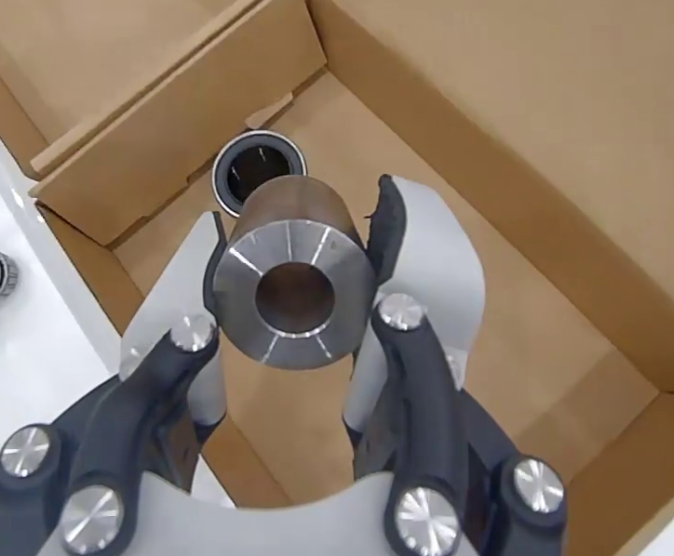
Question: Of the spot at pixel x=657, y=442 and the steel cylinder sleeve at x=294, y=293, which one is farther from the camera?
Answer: It's the spot at pixel x=657, y=442.

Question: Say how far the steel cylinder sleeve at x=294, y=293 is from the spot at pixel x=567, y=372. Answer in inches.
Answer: Roughly 9 in in a straight line.

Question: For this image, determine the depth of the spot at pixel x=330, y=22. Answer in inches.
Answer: Roughly 10 in.

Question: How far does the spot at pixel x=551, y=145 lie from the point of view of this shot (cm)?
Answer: Roughly 22 cm from the viewpoint.

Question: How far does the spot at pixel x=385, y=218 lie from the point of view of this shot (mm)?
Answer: Its depth is about 111 mm.

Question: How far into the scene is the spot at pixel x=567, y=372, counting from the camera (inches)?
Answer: 11 in from the camera.

